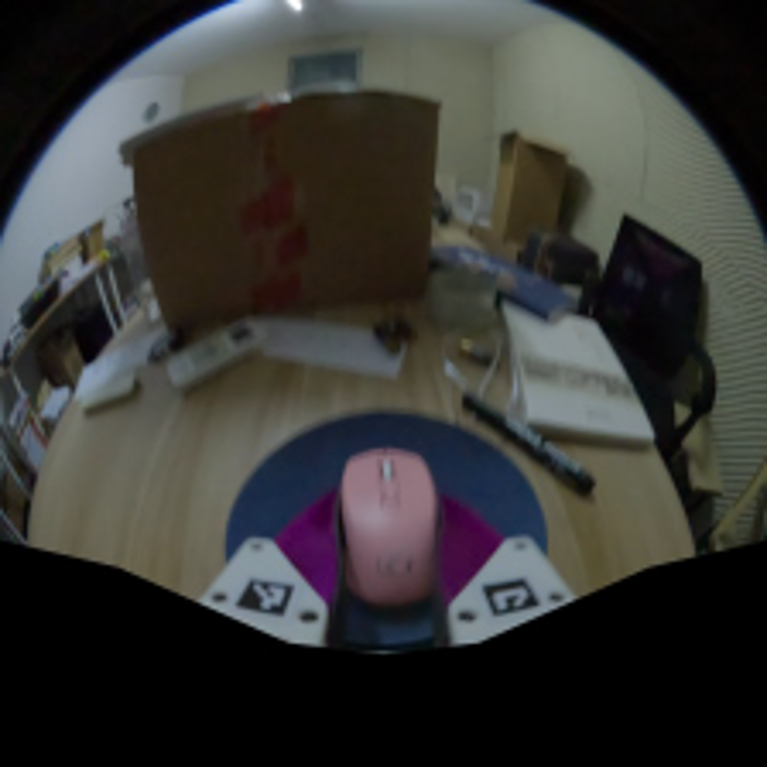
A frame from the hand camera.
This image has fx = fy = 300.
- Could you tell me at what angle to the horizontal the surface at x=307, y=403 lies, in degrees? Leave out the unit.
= 0
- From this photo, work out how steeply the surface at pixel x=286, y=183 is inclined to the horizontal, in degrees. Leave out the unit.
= 90
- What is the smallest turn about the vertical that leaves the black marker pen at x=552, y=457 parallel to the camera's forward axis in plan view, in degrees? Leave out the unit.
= 43
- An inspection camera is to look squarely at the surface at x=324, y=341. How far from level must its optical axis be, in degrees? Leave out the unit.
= 89
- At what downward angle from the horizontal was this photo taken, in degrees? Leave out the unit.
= 42
